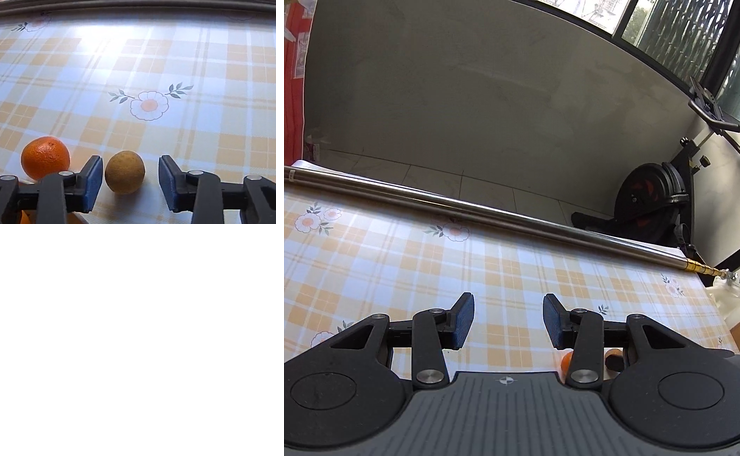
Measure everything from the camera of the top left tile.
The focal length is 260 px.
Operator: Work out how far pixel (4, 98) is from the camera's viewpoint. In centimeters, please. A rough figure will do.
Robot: Approx. 25 centimetres
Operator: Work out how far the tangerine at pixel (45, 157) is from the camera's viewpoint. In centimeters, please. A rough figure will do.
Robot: Approx. 17 centimetres
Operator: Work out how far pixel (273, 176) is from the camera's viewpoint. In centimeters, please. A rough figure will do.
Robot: Approx. 16 centimetres
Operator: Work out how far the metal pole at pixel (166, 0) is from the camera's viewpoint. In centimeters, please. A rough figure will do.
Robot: Approx. 29 centimetres
